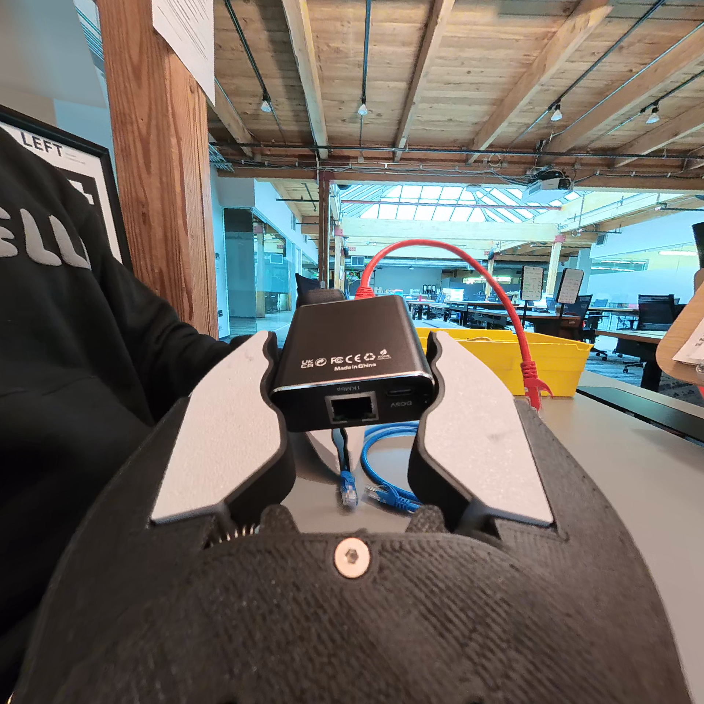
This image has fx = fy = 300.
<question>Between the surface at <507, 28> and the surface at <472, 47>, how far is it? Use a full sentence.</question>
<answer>The distance of the surface at <472, 47> from the surface at <507, 28> is about 0.34 metres.</answer>
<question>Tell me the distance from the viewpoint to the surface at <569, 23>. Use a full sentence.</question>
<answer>Seen from the camera, the surface at <569, 23> lies at a depth of 2.65 metres.</answer>
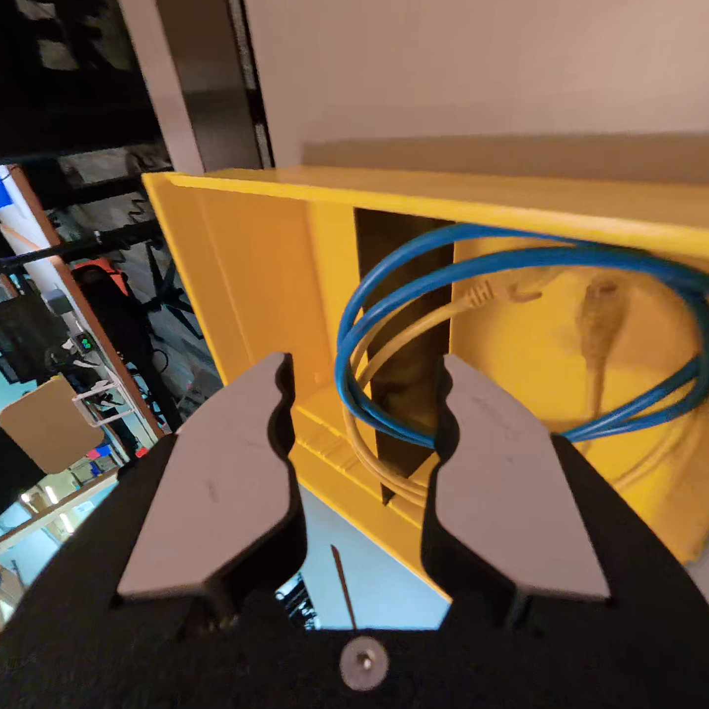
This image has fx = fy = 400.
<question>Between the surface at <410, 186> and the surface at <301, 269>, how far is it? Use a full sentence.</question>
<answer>The distance of the surface at <301, 269> from the surface at <410, 186> is about 0.19 metres.</answer>
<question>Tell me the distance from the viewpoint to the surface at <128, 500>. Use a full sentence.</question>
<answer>Seen from the camera, the surface at <128, 500> lies at a depth of 0.07 metres.</answer>
